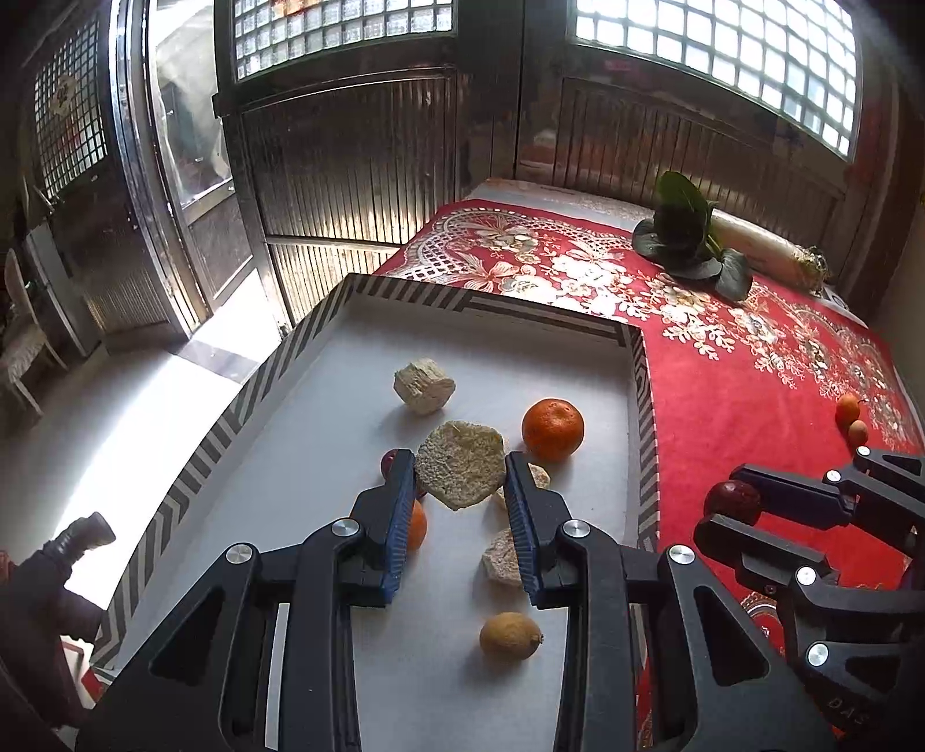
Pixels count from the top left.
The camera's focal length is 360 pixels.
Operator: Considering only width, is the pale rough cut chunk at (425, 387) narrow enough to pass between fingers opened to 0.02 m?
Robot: No
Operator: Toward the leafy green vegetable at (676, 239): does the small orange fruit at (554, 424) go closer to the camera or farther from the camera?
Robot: Farther
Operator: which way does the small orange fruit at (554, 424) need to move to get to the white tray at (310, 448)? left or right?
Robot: Left
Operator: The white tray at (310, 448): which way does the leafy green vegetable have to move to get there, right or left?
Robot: Left
